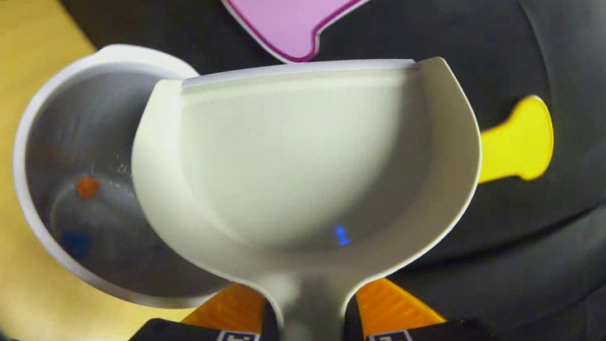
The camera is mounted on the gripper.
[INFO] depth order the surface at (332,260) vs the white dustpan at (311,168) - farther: the white dustpan at (311,168)
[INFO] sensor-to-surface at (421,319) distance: 8.0 centimeters
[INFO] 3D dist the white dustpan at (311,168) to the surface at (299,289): 7.7 centimeters
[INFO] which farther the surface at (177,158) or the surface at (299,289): the surface at (177,158)
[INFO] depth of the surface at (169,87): 15.6 centimeters
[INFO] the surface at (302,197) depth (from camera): 15.1 centimeters
